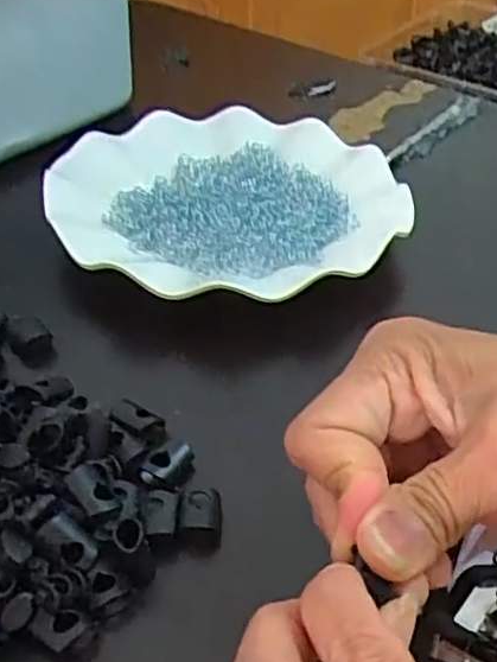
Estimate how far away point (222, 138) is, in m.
0.401
